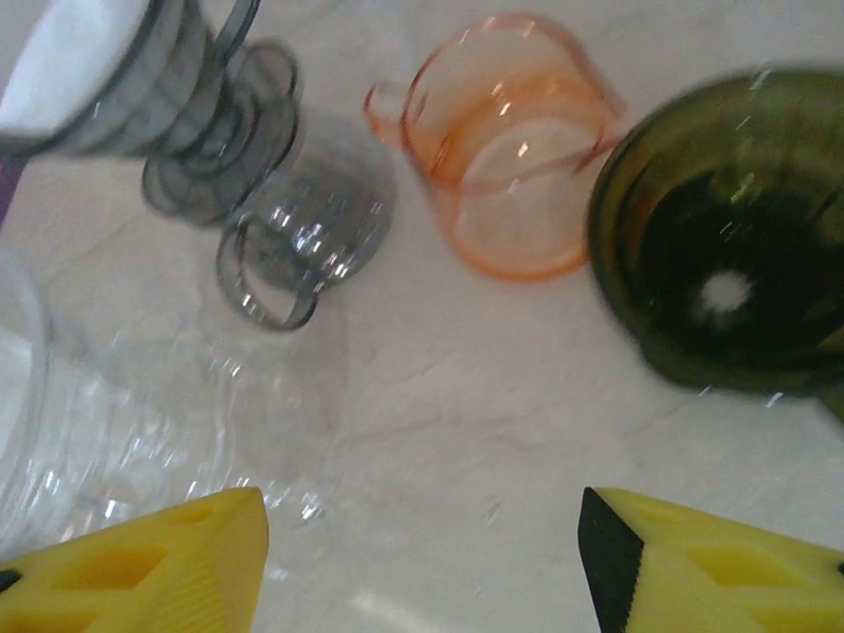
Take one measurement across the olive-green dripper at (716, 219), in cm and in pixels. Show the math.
Real size ≈ 9.8 cm
Edges: (716, 83), (716, 385)
Apparent size = 385 − 83 = 302 px
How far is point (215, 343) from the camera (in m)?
0.344
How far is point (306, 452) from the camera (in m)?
0.297
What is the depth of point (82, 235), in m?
0.430
